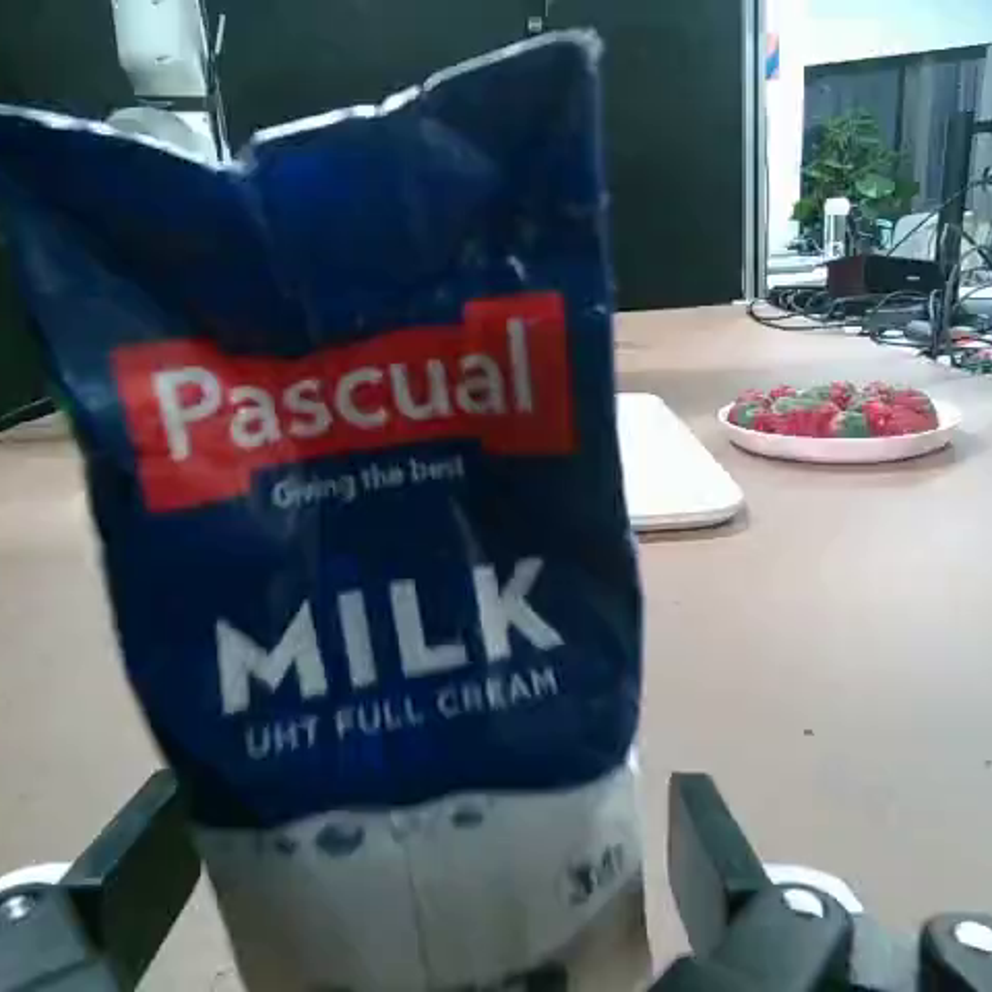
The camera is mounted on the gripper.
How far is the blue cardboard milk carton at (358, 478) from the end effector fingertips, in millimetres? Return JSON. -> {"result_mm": 81}
